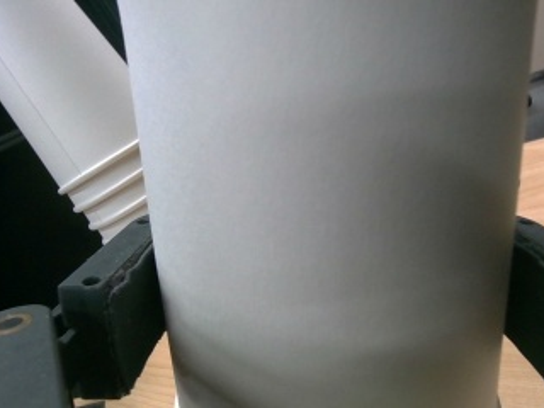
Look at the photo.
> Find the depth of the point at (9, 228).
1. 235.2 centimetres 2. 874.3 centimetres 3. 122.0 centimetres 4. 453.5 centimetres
3
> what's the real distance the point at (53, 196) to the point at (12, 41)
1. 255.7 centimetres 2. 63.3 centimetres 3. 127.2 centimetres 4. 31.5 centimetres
3
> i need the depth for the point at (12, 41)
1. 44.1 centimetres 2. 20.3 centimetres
2
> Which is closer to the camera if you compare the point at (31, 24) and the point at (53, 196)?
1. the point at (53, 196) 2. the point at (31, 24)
2
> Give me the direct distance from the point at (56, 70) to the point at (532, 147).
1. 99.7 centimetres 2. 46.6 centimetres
2
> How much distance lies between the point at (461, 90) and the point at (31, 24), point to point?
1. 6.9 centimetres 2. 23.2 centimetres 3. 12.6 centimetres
2
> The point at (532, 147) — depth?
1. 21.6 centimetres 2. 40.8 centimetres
2
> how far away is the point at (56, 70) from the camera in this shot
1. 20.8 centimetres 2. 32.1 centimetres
1
